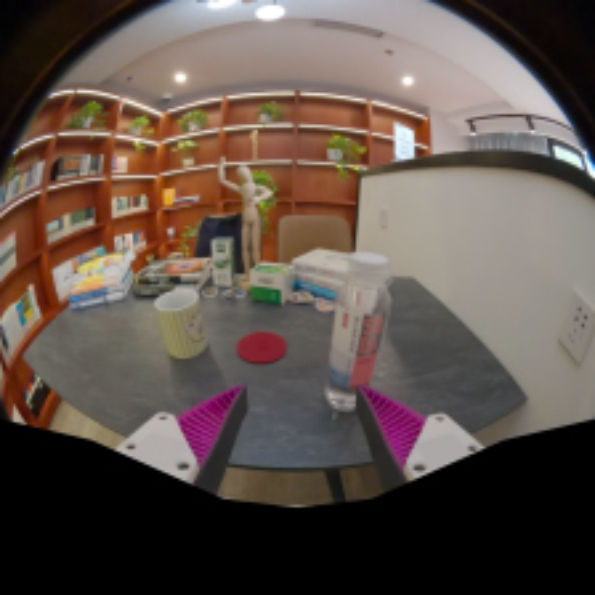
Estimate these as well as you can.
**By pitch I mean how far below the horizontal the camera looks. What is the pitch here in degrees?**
26

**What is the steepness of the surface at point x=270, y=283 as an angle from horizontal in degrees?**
88

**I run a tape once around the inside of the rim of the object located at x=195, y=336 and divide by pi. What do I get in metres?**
0.072

